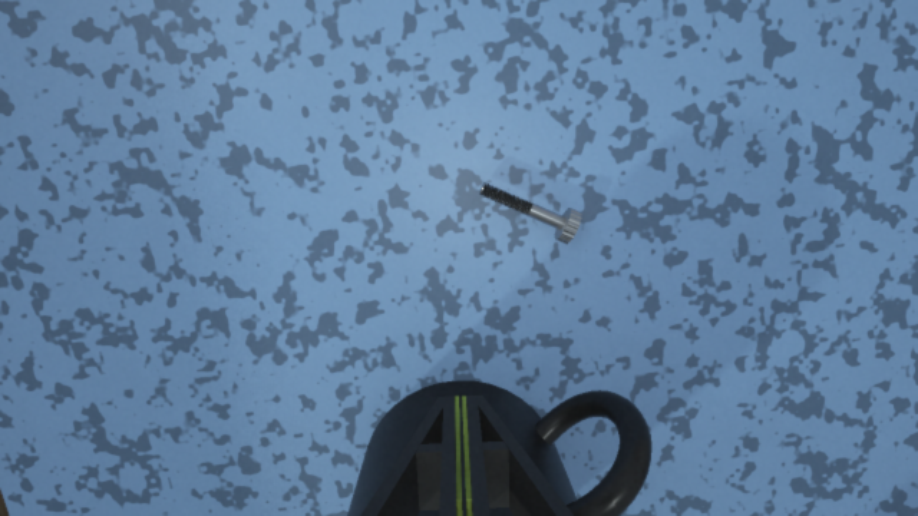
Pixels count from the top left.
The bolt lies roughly 109 mm from the fingertips.
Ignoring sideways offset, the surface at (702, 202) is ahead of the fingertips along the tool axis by 111 mm.
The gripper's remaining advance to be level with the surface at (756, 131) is 113 mm.
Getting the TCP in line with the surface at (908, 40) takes 184 mm right and 99 mm up.
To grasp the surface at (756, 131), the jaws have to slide right.
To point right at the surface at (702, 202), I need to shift 105 mm right and 34 mm up.
